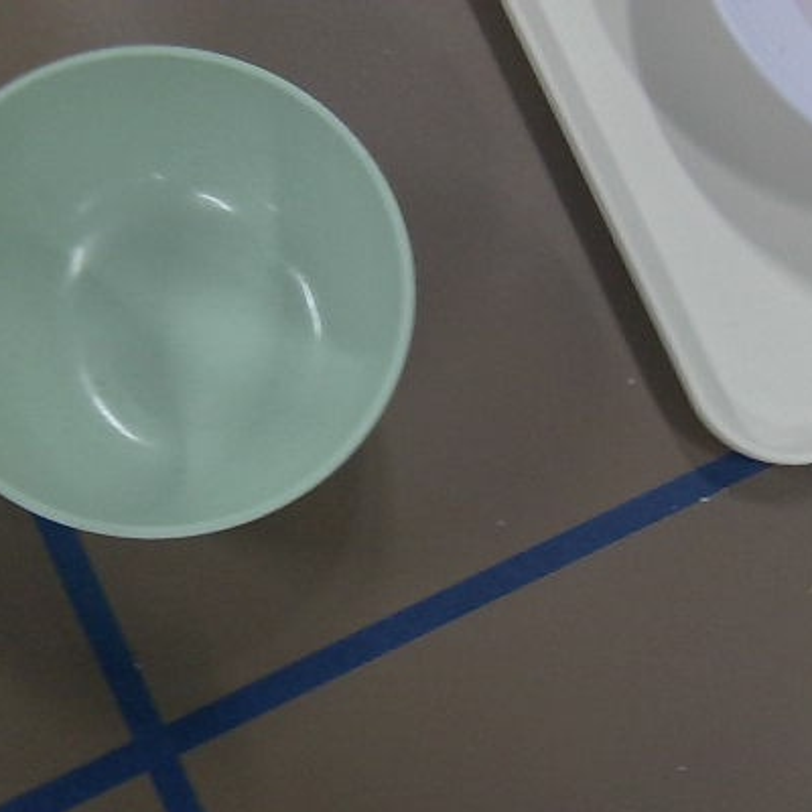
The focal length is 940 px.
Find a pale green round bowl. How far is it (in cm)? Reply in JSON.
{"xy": [151, 283], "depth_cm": 28.8}
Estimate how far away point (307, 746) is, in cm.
28.7
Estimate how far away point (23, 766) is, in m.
0.279
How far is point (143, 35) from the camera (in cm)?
31.5
